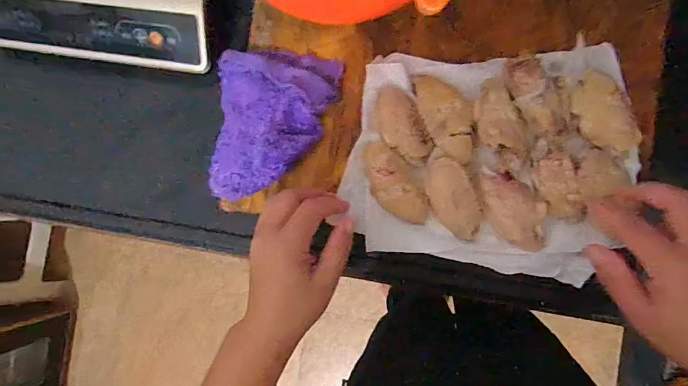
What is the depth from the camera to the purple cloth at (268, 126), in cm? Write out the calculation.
Edge pixels: (236, 50), (236, 201)
Actual span across the line of sight ~ 13.9 cm
Span in pixels = 201 - 50 = 151 px
Focal length ~ 400 px
Depth = focal length * actual span / span in pixels = 400 * 13.9 / 151 = 36.8 cm
